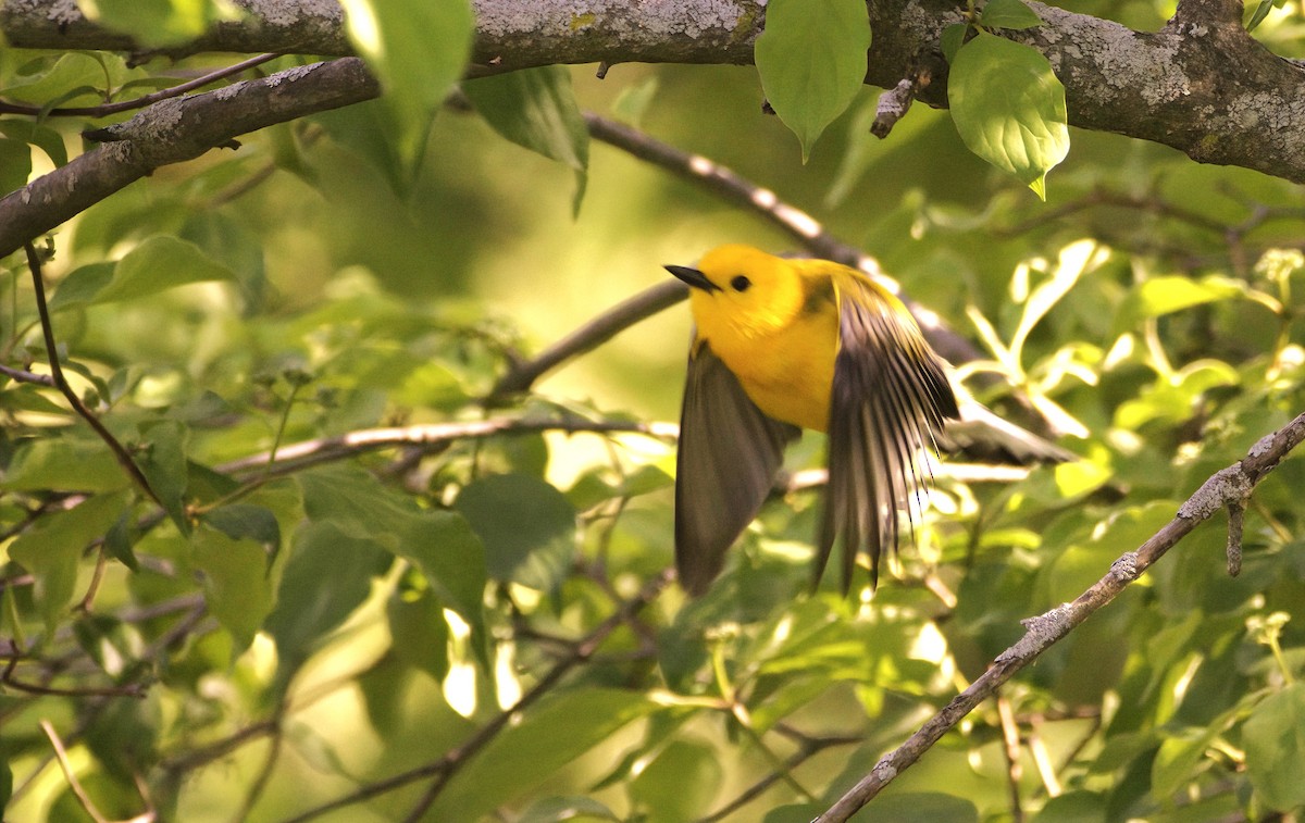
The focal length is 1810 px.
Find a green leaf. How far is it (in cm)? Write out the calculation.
Position in the image: (405, 537)
Edges: (302, 472), (483, 595)
Size in pixels = sqrt((483 - 302)^2 + (595 - 472)^2) = 219 px
Actual size ≈ 5.7 cm
Distance from the camera = focal length * actual size / size in pixels = 1810 * 5.7 / 219 = 47.1 cm
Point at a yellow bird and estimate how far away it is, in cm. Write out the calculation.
Position in the image: (804, 384)
Edges: (815, 261), (815, 576)
Size in pixels = 576 - 261 = 315 px
Actual size ≈ 10.2 cm
Distance from the camera = focal length * actual size / size in pixels = 1810 * 10.2 / 315 = 58.6 cm
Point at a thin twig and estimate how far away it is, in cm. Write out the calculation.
Position in the image: (432, 437)
Edges: (216, 469), (674, 425)
Size in pixels = sqrt((674 - 216)^2 + (469 - 425)^2) = 460 px
Actual size ≈ 14.3 cm
Distance from the camera = focal length * actual size / size in pixels = 1810 * 14.3 / 460 = 56.3 cm
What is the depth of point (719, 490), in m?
0.58
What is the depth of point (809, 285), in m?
0.61
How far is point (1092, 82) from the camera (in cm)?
42.9
